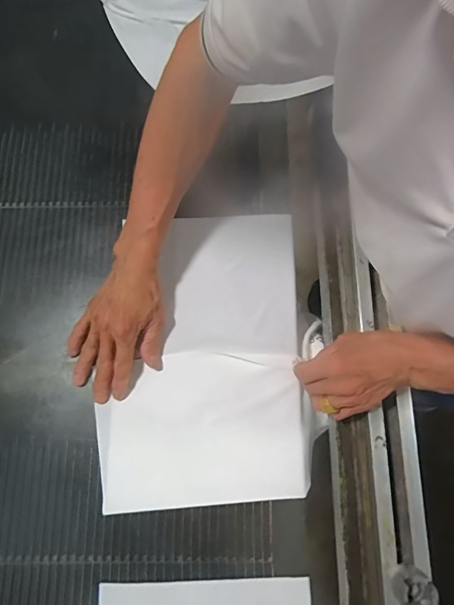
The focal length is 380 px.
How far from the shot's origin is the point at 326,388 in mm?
417

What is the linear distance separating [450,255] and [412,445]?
254mm

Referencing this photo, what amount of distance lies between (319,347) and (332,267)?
10.8 cm

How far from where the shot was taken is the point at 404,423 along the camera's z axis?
436 mm

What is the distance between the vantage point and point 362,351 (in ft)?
1.310

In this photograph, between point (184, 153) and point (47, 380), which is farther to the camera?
point (47, 380)

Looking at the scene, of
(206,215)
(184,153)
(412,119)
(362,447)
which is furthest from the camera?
(206,215)

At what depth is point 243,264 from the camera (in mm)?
510

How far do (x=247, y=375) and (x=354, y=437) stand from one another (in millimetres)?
145

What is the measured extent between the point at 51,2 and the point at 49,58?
0.389 ft

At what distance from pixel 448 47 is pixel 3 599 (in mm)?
616

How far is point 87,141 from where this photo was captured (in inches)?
21.87

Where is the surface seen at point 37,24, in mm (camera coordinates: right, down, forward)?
(-303, -444, 612)

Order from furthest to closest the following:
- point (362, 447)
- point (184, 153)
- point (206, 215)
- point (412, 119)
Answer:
point (206, 215) > point (362, 447) > point (184, 153) > point (412, 119)

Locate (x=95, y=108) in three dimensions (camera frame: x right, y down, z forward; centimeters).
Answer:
(-20.0, -29.5, 58.3)

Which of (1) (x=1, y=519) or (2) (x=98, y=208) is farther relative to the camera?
(2) (x=98, y=208)

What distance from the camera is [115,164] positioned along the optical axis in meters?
0.547

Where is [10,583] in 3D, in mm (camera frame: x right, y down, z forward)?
(-237, 308, 421)

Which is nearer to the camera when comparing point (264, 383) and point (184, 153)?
point (184, 153)

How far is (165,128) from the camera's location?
388mm

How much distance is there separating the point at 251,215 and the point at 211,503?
36.2 cm

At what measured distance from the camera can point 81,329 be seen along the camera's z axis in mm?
467

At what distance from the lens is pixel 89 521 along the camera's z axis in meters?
0.431
